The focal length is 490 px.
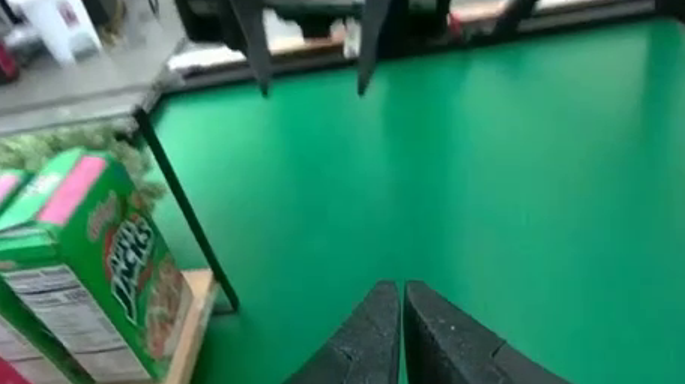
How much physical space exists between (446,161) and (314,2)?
0.22m

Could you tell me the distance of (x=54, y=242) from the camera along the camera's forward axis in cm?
22.1

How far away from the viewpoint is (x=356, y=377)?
0.204 feet

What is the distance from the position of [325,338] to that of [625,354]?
0.646 ft

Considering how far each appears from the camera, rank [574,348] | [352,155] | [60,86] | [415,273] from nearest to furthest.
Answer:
[574,348], [415,273], [352,155], [60,86]

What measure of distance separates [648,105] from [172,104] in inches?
23.95

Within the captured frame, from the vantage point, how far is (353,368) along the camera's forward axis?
0.07m

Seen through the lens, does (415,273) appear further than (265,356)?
Yes

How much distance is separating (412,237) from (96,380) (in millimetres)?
251

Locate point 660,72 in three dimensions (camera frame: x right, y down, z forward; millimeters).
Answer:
(359, -135, 542)

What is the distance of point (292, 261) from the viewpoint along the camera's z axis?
0.42 metres

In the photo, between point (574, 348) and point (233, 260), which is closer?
point (574, 348)

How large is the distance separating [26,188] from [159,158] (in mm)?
72

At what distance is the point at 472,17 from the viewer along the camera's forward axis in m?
0.72

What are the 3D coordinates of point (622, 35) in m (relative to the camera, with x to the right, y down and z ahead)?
(0.362, -0.203, 0.625)

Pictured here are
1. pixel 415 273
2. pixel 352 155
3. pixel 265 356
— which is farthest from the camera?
pixel 352 155

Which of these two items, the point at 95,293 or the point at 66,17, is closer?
the point at 95,293

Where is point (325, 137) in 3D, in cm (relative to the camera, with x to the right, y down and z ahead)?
(-2.0, -6.3, 56.9)

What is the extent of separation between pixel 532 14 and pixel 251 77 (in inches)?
16.32

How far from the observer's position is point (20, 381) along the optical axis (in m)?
0.20

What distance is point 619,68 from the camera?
0.56 metres

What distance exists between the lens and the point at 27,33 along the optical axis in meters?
3.82

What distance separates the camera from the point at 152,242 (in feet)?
0.99
